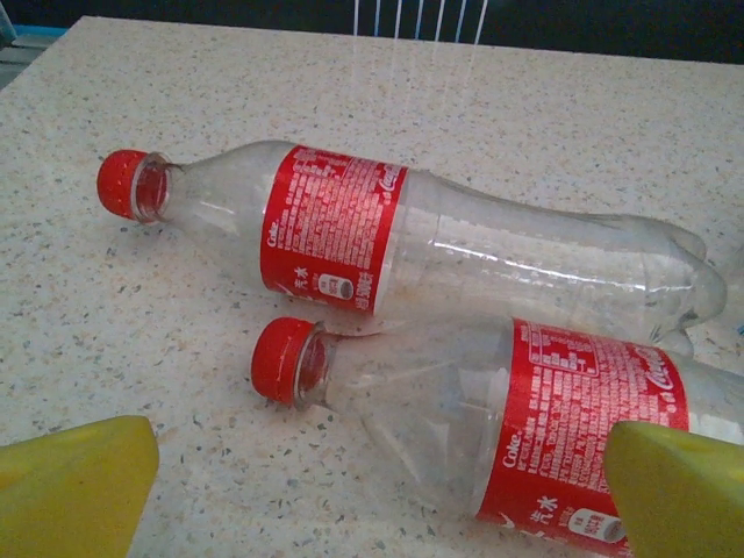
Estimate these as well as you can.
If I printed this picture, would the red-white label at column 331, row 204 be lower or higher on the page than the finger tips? In the picture, the red-white label at column 331, row 204 appears higher than the finger tips.
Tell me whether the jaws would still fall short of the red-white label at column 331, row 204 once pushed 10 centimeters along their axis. no
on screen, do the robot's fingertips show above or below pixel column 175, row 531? In the picture, the robot's fingertips are above pixel column 175, row 531.
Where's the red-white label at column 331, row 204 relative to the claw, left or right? Left, judging by the image.
